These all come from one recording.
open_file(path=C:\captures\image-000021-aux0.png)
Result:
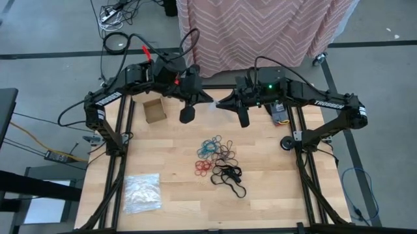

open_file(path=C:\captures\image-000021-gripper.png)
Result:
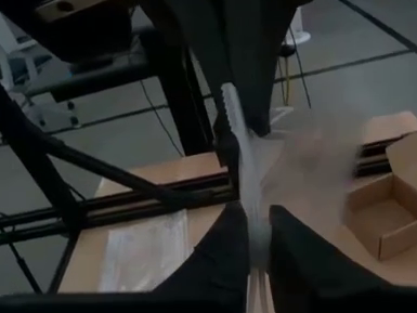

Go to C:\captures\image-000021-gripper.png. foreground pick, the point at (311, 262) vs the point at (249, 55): The point at (311, 262).
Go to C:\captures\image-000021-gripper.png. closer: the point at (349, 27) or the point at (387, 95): The point at (387, 95).
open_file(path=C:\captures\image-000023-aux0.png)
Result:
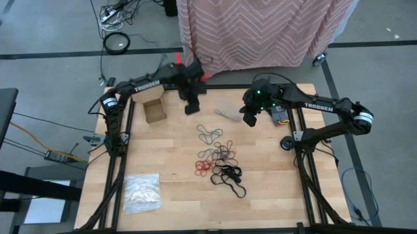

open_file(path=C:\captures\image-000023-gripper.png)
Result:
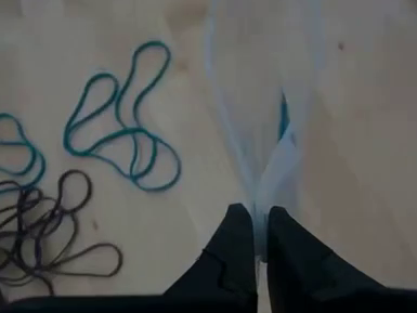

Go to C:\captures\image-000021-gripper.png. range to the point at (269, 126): 0.11 m.
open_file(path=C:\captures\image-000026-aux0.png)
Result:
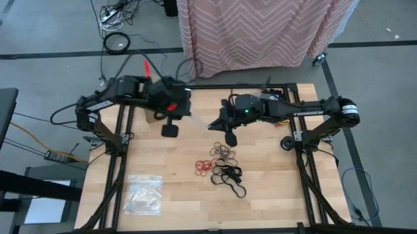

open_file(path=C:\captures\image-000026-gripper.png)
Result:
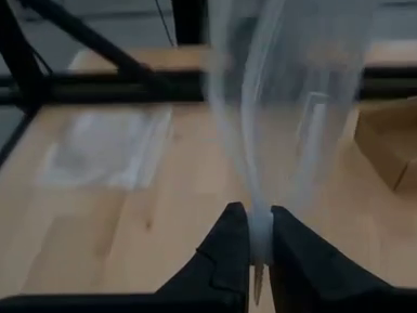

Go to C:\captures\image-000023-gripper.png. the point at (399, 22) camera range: 0.29 m.
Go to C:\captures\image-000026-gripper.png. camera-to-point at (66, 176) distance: 0.49 m.
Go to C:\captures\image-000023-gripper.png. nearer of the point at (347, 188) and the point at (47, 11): The point at (347, 188).
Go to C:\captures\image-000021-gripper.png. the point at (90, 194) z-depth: 0.92 m.
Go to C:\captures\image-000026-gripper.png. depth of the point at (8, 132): 0.62 m.
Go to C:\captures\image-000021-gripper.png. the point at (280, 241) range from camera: 0.08 m.
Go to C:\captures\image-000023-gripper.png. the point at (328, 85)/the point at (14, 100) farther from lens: The point at (14, 100).
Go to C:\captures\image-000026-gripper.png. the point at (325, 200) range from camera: 0.42 m.
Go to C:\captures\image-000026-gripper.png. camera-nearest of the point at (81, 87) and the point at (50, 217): The point at (50, 217).
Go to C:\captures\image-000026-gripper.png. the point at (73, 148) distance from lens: 0.53 m.
